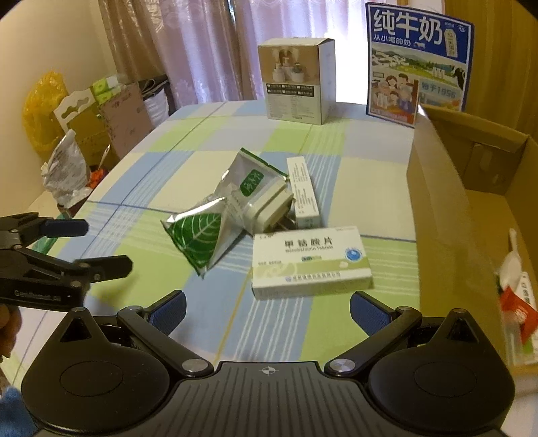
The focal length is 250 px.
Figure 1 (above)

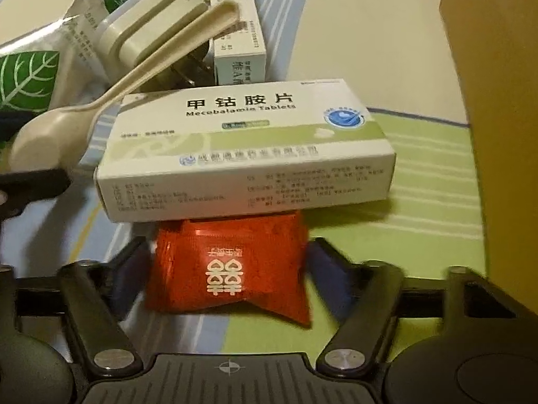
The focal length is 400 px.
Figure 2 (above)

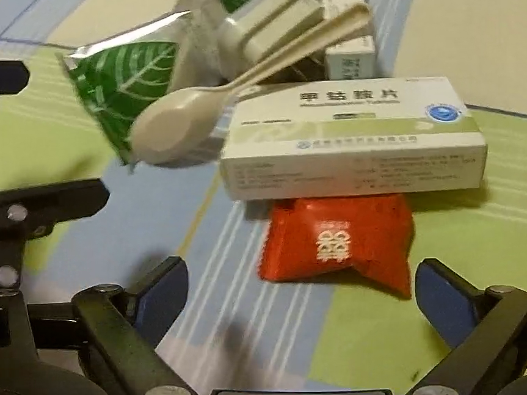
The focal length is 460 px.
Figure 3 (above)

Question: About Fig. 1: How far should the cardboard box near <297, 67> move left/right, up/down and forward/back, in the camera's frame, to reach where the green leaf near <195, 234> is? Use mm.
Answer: Left by 144 mm, down by 325 mm, back by 124 mm.

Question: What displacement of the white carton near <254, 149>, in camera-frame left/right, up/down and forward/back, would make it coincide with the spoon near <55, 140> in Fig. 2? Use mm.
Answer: Left by 89 mm, up by 5 mm, forward by 17 mm.

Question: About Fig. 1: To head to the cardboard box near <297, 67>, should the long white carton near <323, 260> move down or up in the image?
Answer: Up.

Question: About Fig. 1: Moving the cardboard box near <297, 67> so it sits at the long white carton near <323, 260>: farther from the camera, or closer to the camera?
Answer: Closer.

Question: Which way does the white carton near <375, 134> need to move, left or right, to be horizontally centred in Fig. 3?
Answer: Left.

